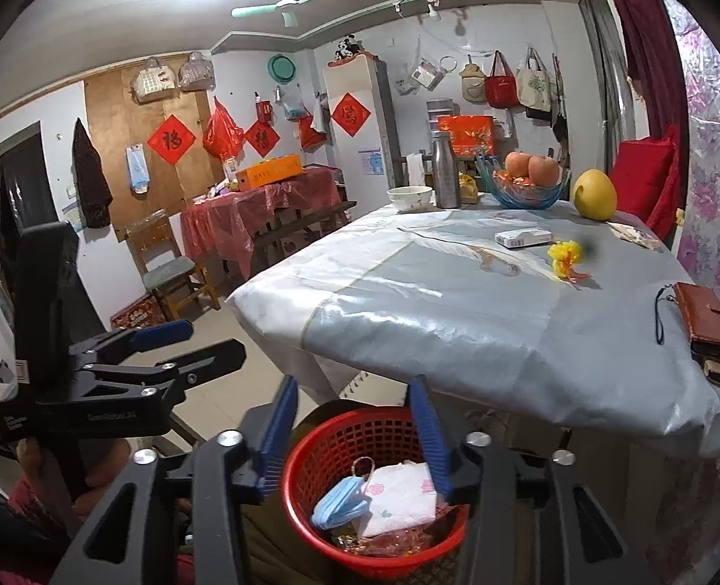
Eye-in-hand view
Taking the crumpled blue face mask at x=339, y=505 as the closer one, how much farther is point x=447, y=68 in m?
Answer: 1.89 m
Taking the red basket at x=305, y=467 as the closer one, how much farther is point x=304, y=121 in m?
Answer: 2.73 m
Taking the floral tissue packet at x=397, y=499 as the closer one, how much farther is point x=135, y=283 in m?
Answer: 1.63 m
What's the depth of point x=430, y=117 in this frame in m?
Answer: 2.37 m
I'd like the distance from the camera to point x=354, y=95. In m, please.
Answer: 2.45 m
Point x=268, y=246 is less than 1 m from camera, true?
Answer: no
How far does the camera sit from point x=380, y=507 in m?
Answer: 0.24 m
